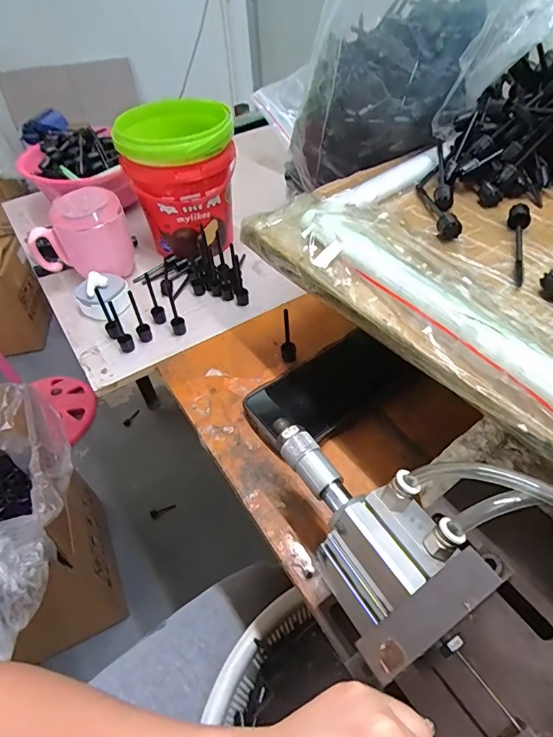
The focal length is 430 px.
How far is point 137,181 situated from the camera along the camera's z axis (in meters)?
0.488

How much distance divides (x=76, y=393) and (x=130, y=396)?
0.534ft

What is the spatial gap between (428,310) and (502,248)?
0.104 meters

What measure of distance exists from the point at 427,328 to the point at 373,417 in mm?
129

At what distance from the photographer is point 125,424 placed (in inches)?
51.06

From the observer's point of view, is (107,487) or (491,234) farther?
(107,487)

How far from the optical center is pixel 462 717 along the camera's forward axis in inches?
8.92

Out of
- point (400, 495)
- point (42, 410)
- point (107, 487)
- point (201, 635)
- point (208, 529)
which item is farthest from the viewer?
point (107, 487)

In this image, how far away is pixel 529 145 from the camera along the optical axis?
13.56 inches

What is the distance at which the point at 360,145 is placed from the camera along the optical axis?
435 mm

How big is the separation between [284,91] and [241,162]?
0.128m

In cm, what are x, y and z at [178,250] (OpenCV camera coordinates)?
(-12.6, -15.1, 55.6)

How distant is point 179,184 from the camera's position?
48.3 centimetres

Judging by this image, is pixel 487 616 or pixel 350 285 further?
pixel 350 285

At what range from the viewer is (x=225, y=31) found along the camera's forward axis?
56.32 inches

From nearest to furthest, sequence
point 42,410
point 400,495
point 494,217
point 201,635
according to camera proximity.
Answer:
point 400,495 < point 494,217 < point 201,635 < point 42,410

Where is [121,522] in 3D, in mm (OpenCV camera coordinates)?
(-387, 385, 1083)

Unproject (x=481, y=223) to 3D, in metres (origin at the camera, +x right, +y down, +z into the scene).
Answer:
(0.161, -0.114, 0.340)

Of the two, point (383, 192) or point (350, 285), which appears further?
point (383, 192)

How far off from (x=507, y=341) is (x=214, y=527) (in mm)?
950

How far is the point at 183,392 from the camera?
42.2 centimetres

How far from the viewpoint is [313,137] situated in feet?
1.505

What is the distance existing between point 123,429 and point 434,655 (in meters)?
1.181
